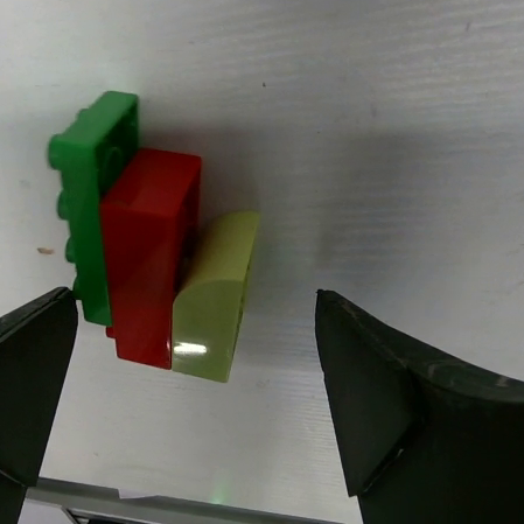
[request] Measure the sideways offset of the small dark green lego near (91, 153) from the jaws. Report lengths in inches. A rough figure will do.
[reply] Left by 1in
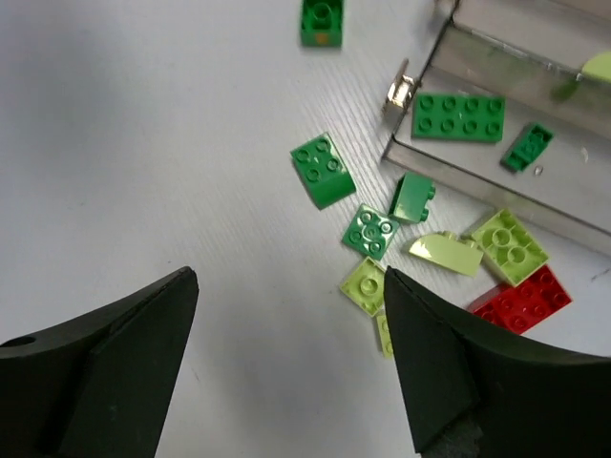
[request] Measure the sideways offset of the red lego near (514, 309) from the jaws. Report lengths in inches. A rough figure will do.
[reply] Right by 6in
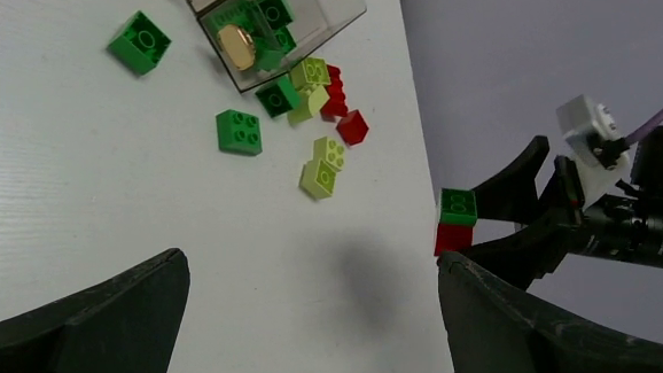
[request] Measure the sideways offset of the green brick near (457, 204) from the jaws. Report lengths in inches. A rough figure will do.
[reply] Right by 5in
